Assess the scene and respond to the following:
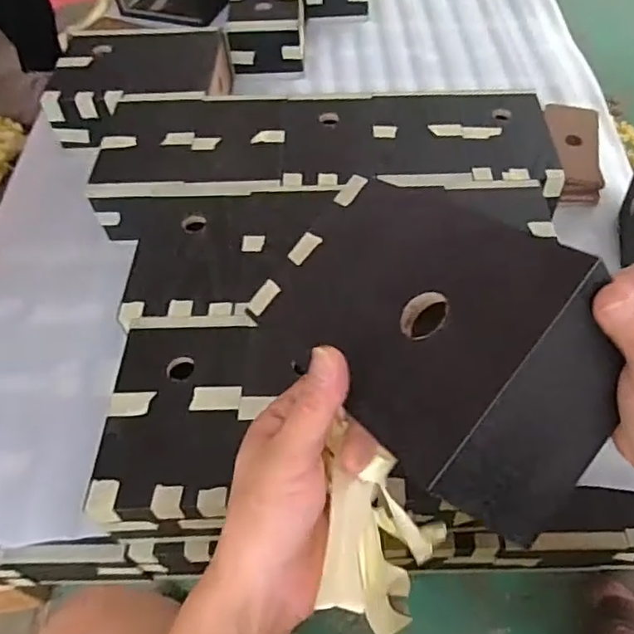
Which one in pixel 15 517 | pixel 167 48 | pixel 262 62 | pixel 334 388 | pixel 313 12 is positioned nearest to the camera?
pixel 334 388

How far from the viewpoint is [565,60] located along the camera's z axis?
3.936 feet

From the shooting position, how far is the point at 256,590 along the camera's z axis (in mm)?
300

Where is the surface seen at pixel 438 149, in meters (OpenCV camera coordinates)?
(0.183, -0.252, 0.852)

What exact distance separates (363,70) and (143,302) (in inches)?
29.72

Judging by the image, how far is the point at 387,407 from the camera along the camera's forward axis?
2.375ft

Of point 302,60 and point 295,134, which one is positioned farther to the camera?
point 302,60

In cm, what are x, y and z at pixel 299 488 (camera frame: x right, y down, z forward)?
(-0.8, 8.6, 30.2)

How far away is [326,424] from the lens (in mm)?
307

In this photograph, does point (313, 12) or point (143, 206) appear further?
point (313, 12)

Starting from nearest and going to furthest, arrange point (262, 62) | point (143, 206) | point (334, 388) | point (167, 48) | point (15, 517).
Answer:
point (334, 388) → point (15, 517) → point (143, 206) → point (167, 48) → point (262, 62)

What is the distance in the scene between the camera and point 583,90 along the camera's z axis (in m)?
1.116

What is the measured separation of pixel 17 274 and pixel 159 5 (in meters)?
0.871

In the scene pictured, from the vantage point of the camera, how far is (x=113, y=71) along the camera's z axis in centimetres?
101.5

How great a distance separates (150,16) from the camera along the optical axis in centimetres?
140.8

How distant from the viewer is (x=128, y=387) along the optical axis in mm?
651

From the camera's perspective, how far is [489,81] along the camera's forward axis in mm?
1175

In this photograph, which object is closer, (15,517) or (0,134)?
(15,517)

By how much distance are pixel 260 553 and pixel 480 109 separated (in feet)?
2.643

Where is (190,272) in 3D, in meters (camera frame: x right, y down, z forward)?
(-0.153, -0.056, 0.732)

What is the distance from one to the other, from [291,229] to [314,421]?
0.487m

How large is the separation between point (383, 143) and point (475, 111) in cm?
16.8

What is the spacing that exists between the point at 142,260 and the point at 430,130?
1.536 feet
